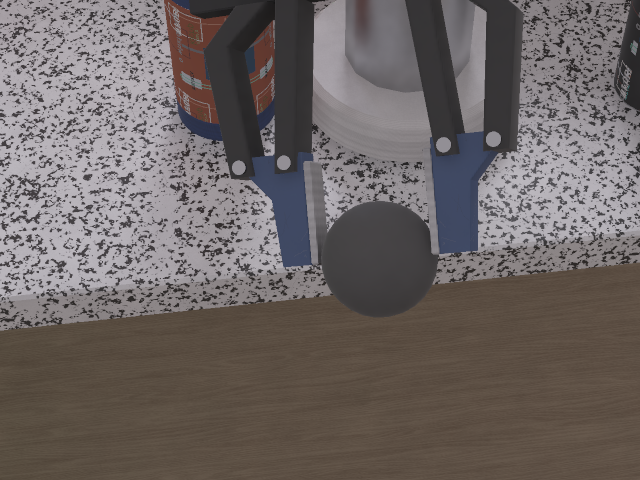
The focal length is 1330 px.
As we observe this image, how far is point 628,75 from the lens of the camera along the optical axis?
31.86 inches

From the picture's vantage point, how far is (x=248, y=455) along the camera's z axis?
170.4cm

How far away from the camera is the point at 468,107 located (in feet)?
2.559

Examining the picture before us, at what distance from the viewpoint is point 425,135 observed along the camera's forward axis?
0.778 m

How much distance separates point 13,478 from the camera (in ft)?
5.531

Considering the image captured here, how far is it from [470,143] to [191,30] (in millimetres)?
380

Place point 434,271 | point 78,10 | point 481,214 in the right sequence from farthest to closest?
point 78,10
point 481,214
point 434,271

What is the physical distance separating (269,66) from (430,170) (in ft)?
1.320

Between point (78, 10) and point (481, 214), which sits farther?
point (78, 10)

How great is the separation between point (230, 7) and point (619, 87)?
1.498 feet

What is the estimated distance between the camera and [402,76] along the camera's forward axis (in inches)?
30.66

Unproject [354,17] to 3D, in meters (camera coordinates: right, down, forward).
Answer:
(0.020, -0.128, 0.769)

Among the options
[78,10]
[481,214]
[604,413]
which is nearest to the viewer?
[481,214]

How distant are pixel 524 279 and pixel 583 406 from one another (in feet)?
0.715

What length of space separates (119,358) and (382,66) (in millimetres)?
1100

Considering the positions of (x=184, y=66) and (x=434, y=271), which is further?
(x=184, y=66)

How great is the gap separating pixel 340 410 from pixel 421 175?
988 millimetres

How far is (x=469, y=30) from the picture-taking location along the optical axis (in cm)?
78.0

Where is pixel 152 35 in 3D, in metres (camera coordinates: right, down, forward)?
(-0.110, -0.134, 0.873)

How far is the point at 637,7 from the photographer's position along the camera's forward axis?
775mm

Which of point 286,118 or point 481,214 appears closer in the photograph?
point 286,118

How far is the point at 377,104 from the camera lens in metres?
0.782

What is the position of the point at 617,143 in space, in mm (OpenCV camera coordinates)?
(181, -59, 809)
